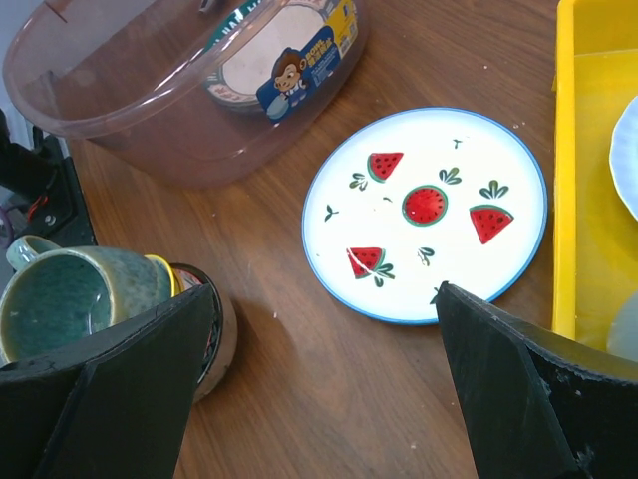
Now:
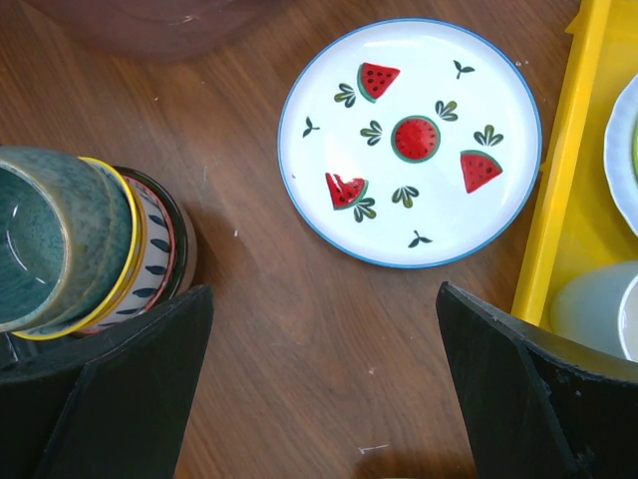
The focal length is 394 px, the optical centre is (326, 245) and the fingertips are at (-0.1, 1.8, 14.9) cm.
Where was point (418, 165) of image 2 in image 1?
[429, 227]
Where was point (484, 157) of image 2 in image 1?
[494, 208]
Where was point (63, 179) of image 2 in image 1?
[117, 262]
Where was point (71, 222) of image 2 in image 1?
[117, 291]
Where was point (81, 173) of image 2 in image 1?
[134, 260]
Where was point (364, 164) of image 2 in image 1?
[380, 234]
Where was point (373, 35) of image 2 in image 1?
[376, 130]
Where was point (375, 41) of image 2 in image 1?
[379, 135]
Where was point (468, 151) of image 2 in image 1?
[476, 206]
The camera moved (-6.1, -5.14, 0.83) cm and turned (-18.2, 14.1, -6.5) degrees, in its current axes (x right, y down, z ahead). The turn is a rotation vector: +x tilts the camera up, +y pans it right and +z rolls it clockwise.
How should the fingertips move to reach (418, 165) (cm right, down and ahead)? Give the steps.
In image 1: (429, 227)
Lens distortion: small
Corrected for the turn = (429, 227) rotated by (18.2, -14.1, 6.5) degrees = (341, 105)
Shift in x = 341 - 418 = -77 px
Pixels from centre = 341 - 326 = 15 px
Depth = (focal length × move right - pixels from centre × move ahead) / shift = (394 × (-6.1) - 15 × 0.83) / (-77) = (-2403.4 - 12.45) / (-77) = -2415.85 / (-77) = 31.4 cm
Right of the camera = (x - centre x) × depth / focal length = (418 - 326) × 31.4 / 394 = 7.3 cm
Down from the camera = (y - centre y) × depth / focal length = (165 - 245) × 31.4 / 394 = -6.4 cm
From the fingertips = (right, down, depth) - fingertips = (7.3, -6.4, 31.4) - (-0.1, 1.8, 14.9) = (7.4, -8.2, 16.5) cm
Would closing now pinch that exact spot? no
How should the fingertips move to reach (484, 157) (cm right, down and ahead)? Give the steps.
In image 1: (494, 208)
Lens distortion: small
Corrected for the turn = (494, 208) rotated by (18.2, -14.1, 6.5) degrees = (406, 95)
Shift in x = 406 - 484 = -78 px
Pixels from centre = 406 - 326 = 80 px
Depth = (focal length × move right - pixels from centre × move ahead) / shift = (394 × (-6.1) - 80 × 0.83) / (-78) = (-2403.4 - 66.4) / (-78) = -2469.8 / (-78) = 31.7 cm
Right of the camera = (x - centre x) × depth / focal length = (484 - 326) × 31.7 / 394 = 12.7 cm
Down from the camera = (y - centre y) × depth / focal length = (157 - 245) × 31.7 / 394 = -7.1 cm
From the fingertips = (right, down, depth) - fingertips = (12.7, -7.1, 31.7) - (-0.1, 1.8, 14.9) = (12.8, -8.9, 16.8) cm
Would closing now pinch that exact spot? no
